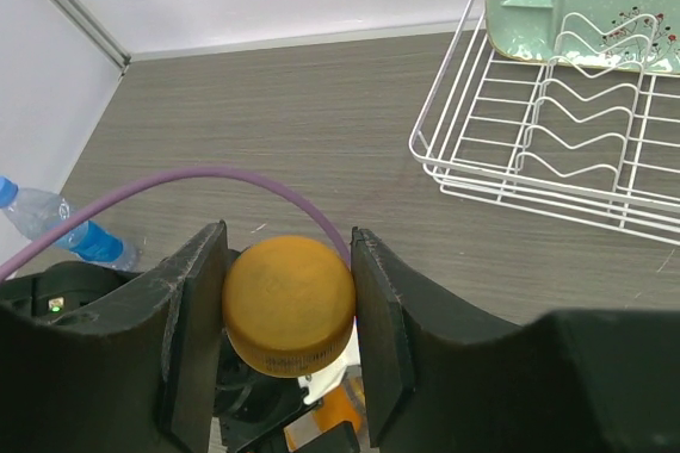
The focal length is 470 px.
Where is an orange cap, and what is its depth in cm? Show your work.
Position in the image: (289, 296)
Edges: (288, 235), (288, 377)
Span in the image = 377 - 235 = 142 px
True span ≈ 3.9 cm
Distance = focal length * true span / span in the image = 470 * 3.9 / 142 = 12.9 cm
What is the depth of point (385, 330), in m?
0.093
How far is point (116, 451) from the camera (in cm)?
6.4
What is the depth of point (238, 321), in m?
0.123
